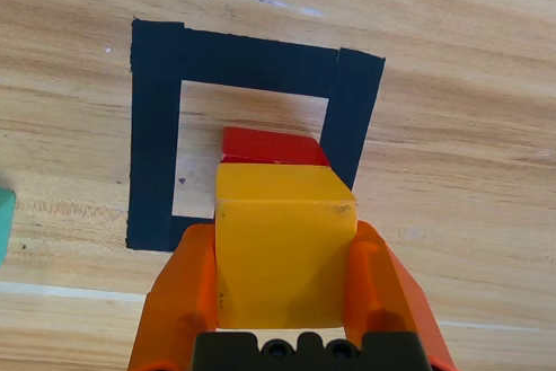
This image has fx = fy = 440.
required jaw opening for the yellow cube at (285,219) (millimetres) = 37
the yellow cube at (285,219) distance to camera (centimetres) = 12.2
